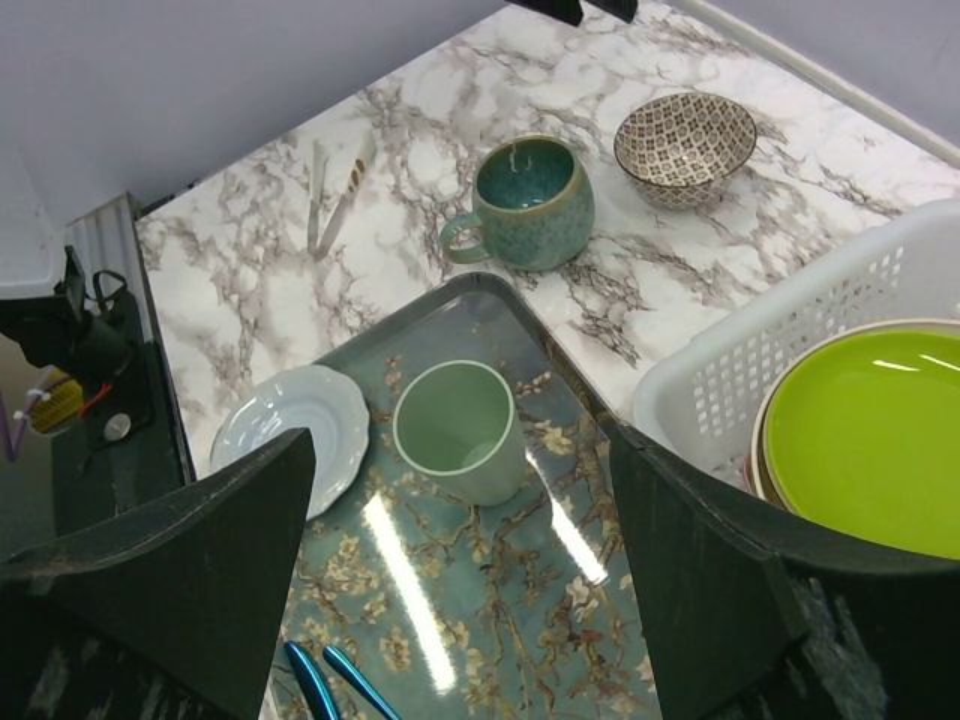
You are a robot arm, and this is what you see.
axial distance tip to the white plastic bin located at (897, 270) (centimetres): 20.8
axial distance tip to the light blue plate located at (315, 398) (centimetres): 22.9
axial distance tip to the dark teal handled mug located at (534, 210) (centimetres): 31.8
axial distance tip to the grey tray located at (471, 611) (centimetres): 5.0
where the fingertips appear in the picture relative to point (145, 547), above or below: above
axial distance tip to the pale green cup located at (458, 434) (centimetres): 16.0
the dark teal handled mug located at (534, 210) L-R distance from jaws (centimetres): right by 4.9
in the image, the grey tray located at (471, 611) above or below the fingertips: below
